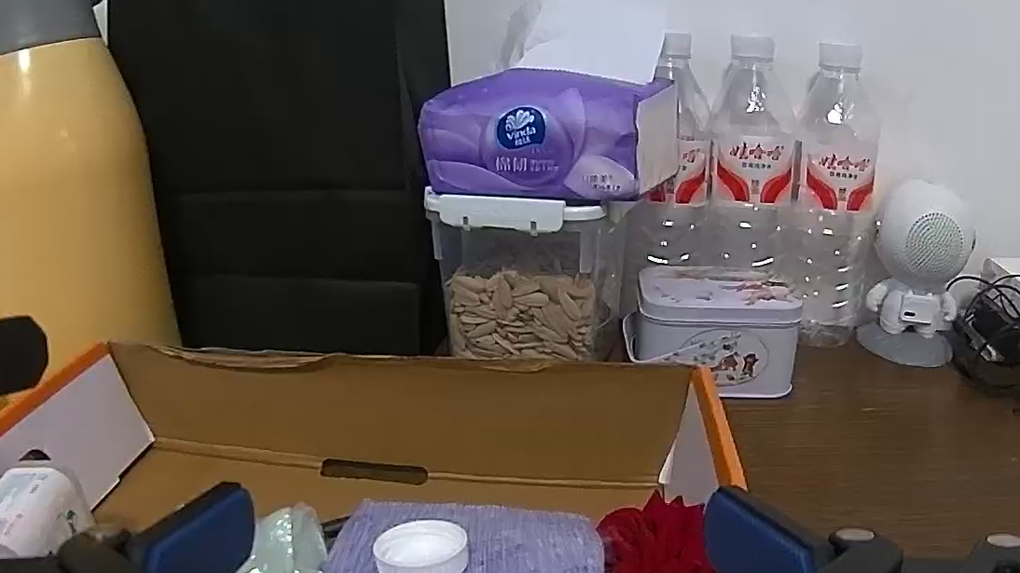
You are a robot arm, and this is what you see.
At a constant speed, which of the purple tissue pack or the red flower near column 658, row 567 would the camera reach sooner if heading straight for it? the red flower
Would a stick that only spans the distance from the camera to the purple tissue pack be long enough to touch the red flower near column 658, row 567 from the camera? yes
